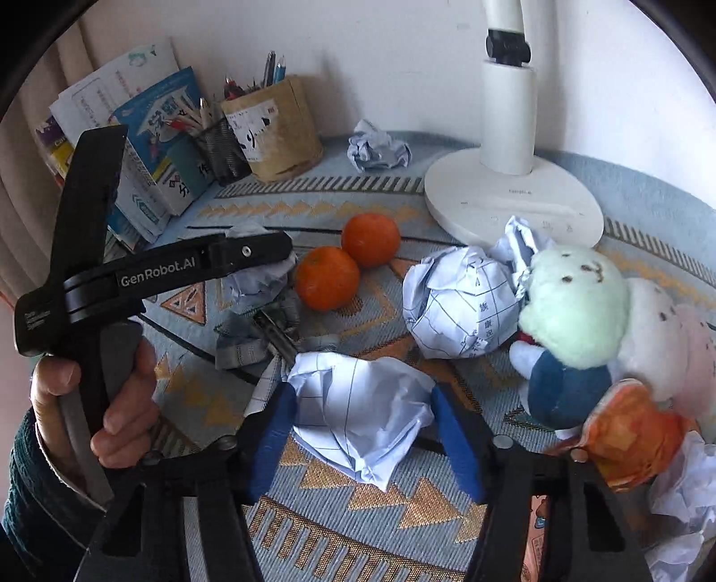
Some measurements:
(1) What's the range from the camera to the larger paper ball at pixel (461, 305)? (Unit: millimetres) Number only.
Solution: 117
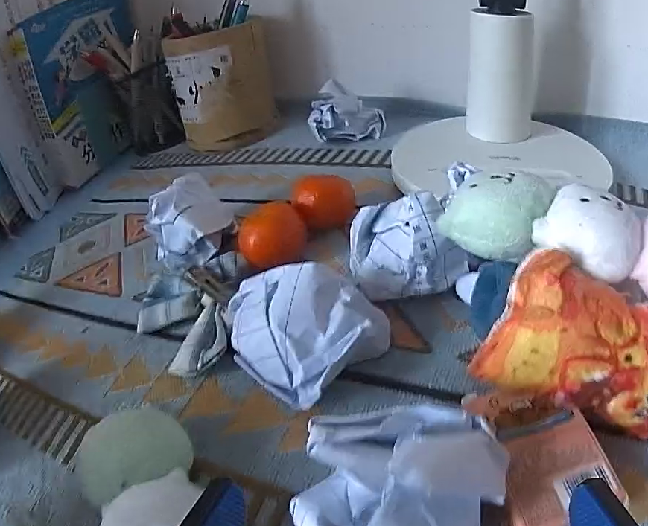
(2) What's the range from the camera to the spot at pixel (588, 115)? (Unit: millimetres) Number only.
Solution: 346
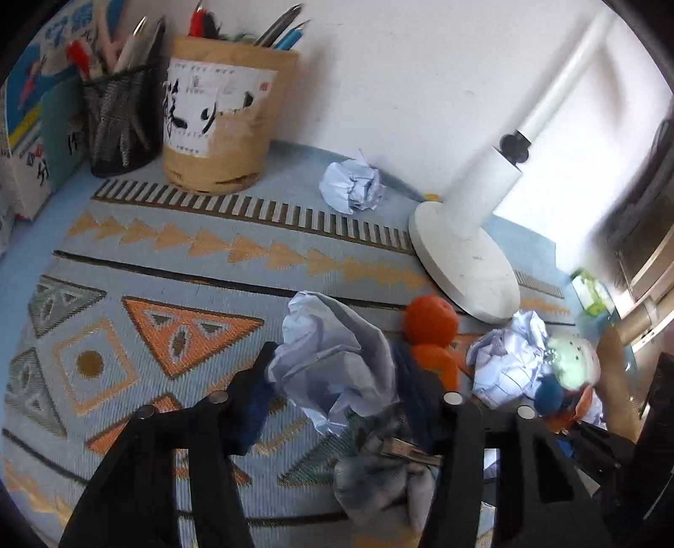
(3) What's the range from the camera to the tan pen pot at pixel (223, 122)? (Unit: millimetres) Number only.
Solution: 138
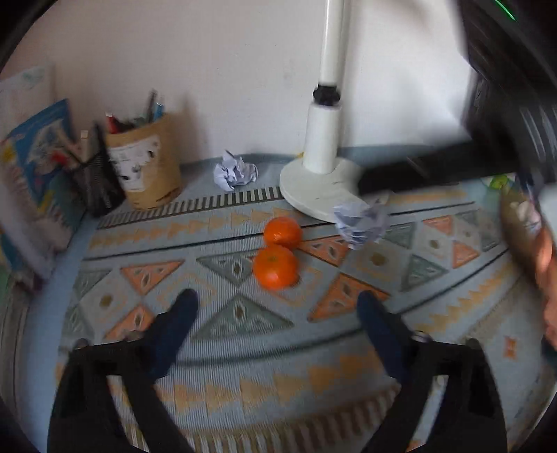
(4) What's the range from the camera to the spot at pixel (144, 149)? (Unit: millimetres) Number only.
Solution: 222
